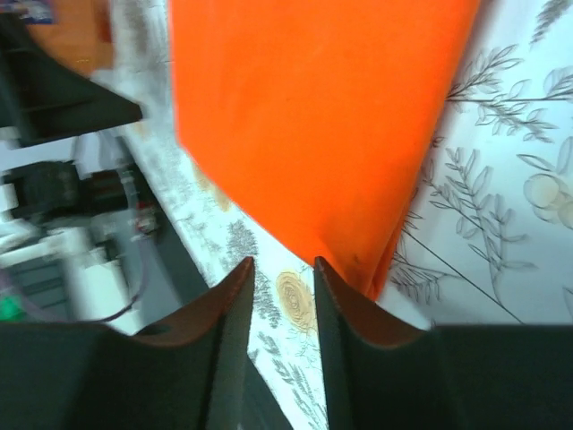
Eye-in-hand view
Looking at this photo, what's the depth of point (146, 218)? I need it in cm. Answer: 48.6 centimeters
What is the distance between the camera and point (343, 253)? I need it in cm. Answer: 16.2 centimeters
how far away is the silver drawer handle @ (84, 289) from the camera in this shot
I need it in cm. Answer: not found
